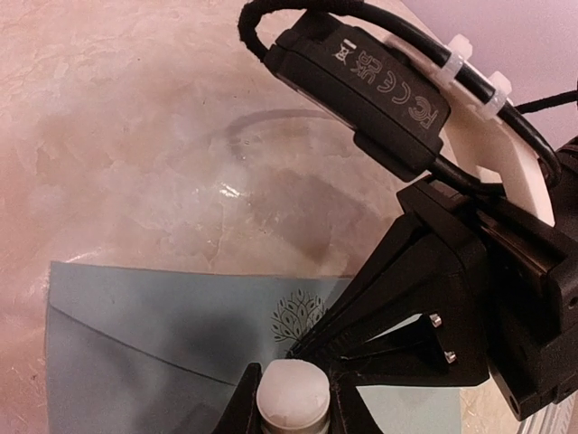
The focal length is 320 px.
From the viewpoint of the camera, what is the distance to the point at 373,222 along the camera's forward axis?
0.614 feet

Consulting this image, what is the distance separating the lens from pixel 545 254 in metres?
0.066

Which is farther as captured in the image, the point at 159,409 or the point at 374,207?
the point at 374,207

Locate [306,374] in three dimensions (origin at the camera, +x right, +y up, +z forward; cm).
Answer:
(0.4, -4.0, 7.4)

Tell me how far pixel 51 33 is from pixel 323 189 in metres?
0.201

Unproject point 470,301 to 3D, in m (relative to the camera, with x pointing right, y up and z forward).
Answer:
(0.057, -0.026, 0.087)

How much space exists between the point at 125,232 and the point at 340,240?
10.8 cm

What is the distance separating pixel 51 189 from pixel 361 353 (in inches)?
5.84

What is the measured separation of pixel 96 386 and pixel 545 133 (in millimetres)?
640

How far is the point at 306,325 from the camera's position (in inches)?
5.61

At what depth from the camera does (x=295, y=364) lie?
3.01 inches

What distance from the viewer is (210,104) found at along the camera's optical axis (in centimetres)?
16.8

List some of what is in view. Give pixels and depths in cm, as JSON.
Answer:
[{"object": "glue stick", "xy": [291, 398], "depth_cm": 6.9}, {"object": "envelope", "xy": [135, 334], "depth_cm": 10.9}]

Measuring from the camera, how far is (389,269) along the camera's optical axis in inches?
4.12

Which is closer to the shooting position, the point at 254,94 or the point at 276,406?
the point at 276,406

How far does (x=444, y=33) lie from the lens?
1.497ft

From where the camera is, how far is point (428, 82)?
0.073m
